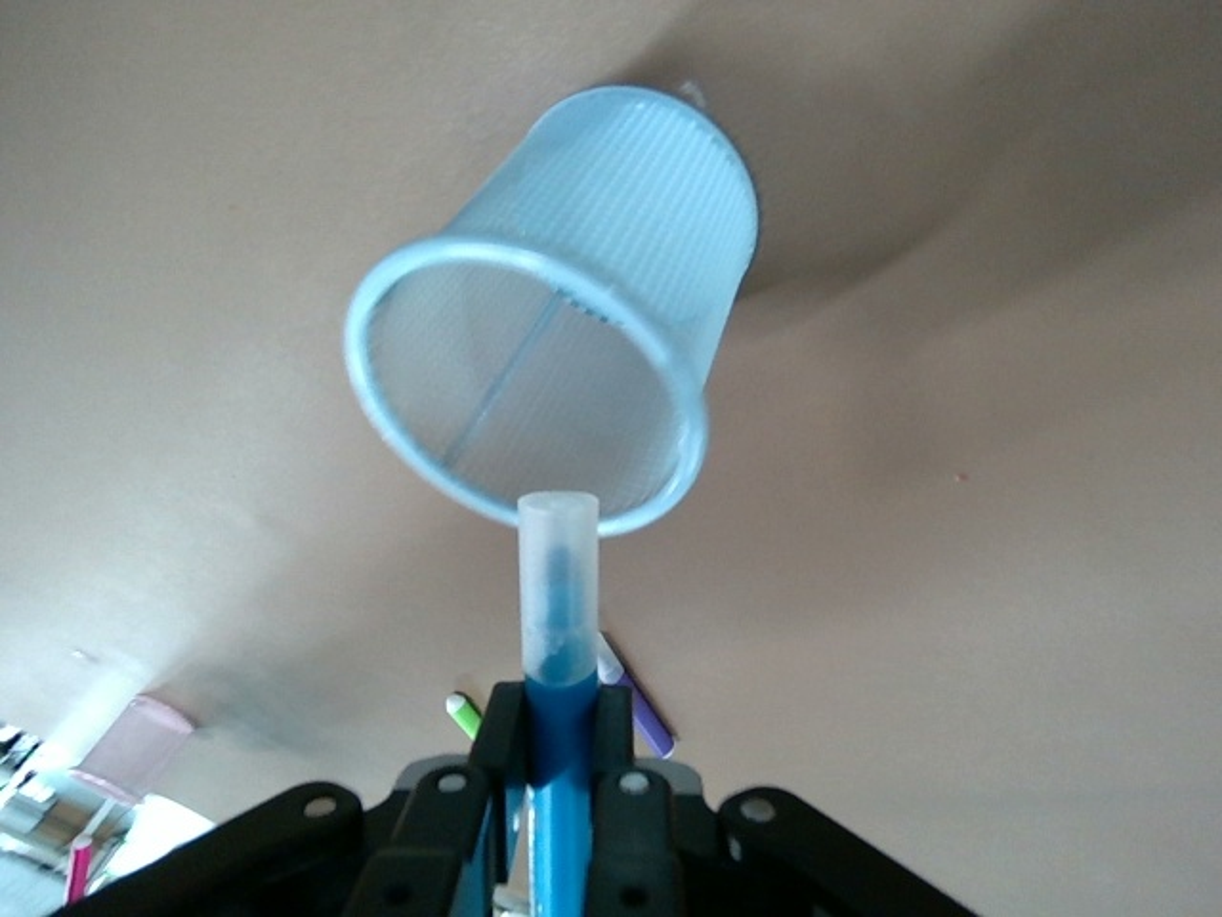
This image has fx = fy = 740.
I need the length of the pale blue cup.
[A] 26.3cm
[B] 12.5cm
B
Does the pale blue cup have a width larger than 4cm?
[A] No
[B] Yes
B
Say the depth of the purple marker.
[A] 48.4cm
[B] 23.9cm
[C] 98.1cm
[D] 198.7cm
A
